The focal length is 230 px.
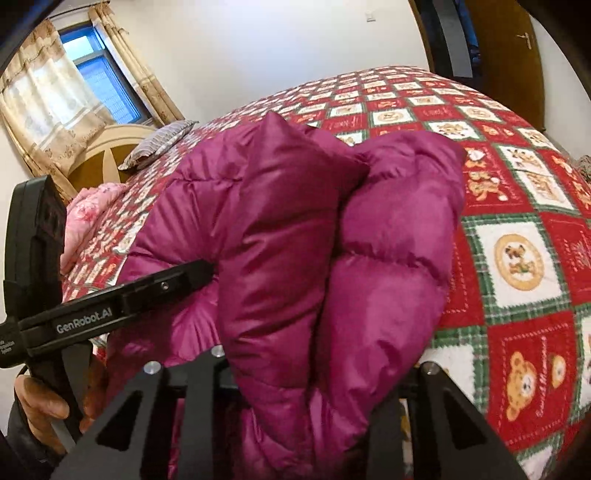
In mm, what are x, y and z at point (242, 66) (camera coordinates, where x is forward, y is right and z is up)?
(1376, -407, 1545)

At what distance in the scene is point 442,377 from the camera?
6.6cm

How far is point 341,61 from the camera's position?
1357 mm

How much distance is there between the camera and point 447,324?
0.117 meters

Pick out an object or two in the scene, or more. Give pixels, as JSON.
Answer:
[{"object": "striped pillow", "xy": [159, 142]}, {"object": "jacket", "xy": [296, 229]}, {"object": "headboard", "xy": [100, 155]}, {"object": "curtained window", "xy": [96, 70]}]

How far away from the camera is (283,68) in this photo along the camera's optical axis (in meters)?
1.406

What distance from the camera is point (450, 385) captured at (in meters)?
0.060

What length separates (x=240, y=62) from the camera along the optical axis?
1.347m

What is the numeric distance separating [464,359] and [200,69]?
2236mm

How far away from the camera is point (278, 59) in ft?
4.417

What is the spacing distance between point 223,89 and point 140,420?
213.3 centimetres

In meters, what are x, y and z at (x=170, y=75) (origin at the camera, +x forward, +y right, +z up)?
(1.288, -1.038, 1.527)

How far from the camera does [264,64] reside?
1.372 m
